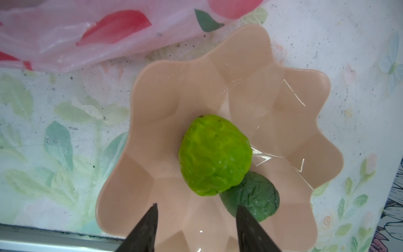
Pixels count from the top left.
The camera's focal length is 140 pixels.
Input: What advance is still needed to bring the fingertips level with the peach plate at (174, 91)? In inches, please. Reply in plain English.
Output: The forward offset of the peach plate at (174, 91) from the gripper's fingertips along the approach axis is 2.6 in.
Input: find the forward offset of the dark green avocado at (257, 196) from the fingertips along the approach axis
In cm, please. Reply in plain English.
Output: Moving straight along its axis, the tool tip reaches the level of the dark green avocado at (257, 196) after 4.3 cm.
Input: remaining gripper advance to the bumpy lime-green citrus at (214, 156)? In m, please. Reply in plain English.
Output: Ignoring sideways offset, the bumpy lime-green citrus at (214, 156) is ahead of the fingertips along the tool axis by 0.040 m.
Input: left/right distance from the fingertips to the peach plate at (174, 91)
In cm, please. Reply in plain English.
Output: Laterally, the peach plate at (174, 91) lies away from the gripper tips by 1.9 cm to the left.
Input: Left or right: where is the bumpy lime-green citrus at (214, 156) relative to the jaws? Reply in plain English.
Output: To line up with the bumpy lime-green citrus at (214, 156), the gripper must shift right.
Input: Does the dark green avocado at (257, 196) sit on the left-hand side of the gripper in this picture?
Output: no
